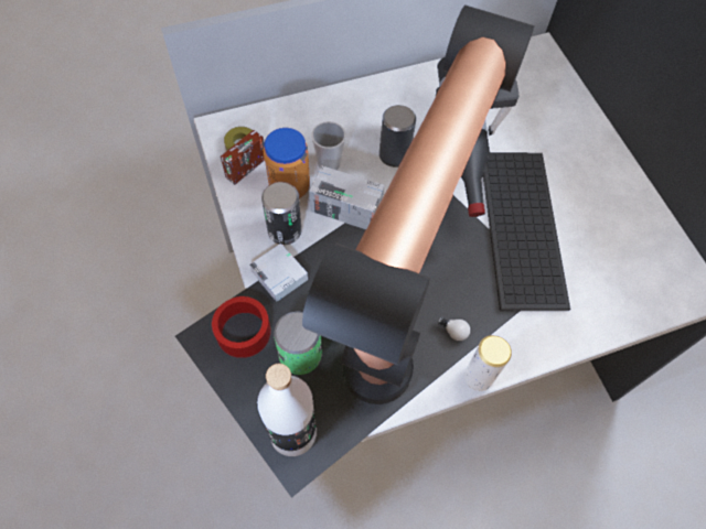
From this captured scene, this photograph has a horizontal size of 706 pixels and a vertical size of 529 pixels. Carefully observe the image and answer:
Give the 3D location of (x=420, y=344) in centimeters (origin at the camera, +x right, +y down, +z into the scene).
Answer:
(12.1, 14.2, 114.2)

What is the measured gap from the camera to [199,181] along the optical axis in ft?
6.697

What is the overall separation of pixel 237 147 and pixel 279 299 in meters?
0.313

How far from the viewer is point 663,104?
4.002ft

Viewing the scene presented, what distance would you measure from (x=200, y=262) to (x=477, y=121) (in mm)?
1291

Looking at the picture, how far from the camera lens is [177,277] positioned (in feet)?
6.172

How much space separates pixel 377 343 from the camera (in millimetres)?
597

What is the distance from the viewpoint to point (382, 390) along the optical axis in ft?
3.495

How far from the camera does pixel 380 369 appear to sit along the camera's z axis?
98.2 centimetres

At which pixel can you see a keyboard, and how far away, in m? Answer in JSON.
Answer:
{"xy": [524, 234], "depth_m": 1.235}

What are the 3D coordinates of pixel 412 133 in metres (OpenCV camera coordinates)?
(0.114, -0.253, 1.244)

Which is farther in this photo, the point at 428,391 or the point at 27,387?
the point at 27,387

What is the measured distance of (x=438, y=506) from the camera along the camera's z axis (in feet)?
5.246

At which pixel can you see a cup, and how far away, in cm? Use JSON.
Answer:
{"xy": [329, 138], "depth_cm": 129.4}

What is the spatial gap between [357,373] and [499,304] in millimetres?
299

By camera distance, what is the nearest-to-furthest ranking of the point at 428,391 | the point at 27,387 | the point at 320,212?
1. the point at 428,391
2. the point at 320,212
3. the point at 27,387

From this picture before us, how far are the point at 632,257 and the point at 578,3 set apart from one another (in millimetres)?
572

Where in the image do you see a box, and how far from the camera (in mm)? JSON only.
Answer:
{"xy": [344, 197], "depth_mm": 1199}

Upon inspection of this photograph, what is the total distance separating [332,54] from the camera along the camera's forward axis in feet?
4.503

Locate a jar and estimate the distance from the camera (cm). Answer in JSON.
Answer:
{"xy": [287, 159], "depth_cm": 116.2}

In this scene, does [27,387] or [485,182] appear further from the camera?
[27,387]
